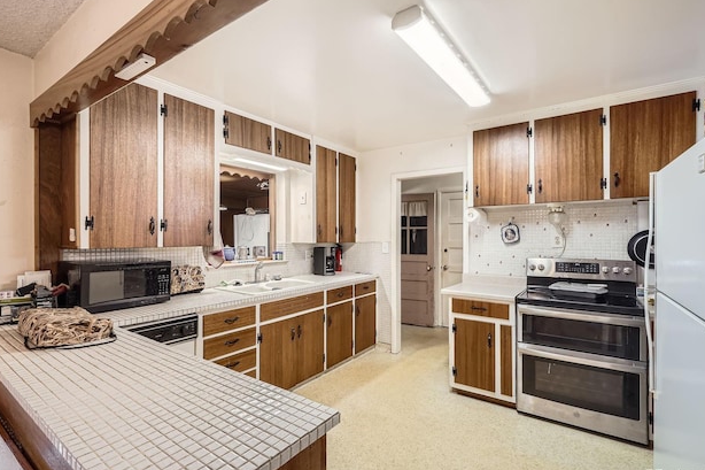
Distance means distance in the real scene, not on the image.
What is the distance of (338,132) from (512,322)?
2.39 m

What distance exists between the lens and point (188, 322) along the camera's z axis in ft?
7.15

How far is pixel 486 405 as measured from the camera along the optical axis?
9.18 feet

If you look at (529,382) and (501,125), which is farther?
(501,125)

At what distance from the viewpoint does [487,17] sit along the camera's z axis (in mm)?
1697

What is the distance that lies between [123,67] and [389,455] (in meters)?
2.41

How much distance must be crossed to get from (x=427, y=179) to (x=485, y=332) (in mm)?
2714

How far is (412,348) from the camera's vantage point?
4.19 meters

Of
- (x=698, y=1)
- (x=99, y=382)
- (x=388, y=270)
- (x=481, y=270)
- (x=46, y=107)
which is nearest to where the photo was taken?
(x=99, y=382)

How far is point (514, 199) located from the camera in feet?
9.97

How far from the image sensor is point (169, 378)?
112 centimetres

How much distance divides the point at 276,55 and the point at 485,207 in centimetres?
220

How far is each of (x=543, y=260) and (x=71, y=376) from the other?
125 inches

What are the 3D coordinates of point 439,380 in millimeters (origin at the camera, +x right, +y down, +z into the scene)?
(808, 1357, 3240)

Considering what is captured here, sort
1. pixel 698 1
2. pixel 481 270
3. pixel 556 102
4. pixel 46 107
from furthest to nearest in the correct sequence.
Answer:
pixel 481 270 → pixel 556 102 → pixel 46 107 → pixel 698 1

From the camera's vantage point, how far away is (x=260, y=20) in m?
1.71

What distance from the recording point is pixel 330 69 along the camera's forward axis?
2.21m

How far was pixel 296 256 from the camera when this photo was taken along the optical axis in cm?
394

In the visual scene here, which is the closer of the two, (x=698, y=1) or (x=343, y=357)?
(x=698, y=1)

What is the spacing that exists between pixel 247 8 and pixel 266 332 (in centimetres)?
225

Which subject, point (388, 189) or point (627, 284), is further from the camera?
point (388, 189)

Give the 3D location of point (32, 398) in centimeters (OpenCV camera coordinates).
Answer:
(-89, 45, 97)

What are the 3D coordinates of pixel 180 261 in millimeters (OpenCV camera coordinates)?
(-1347, 208, 2749)
